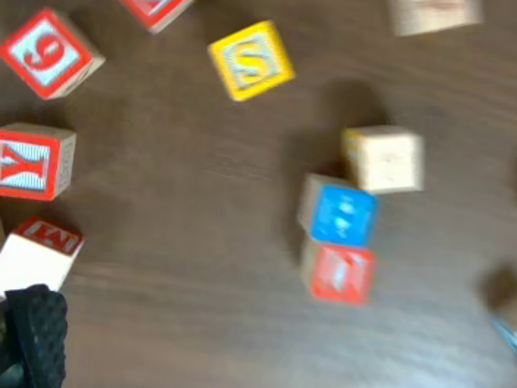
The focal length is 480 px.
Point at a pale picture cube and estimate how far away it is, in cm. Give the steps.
Position in the image: (43, 244)
Opposite edges: (3, 247), (64, 278)
Apparent size = √((64 − 3)² + (278 − 247)²) = 68 px
Actual size ≈ 3.2 cm
Depth = focal length × actual size / apparent size = 480 × 3.2 / 68 = 22.6 cm
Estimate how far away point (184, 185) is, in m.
0.27
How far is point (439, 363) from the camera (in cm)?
31.2
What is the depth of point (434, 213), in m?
0.30
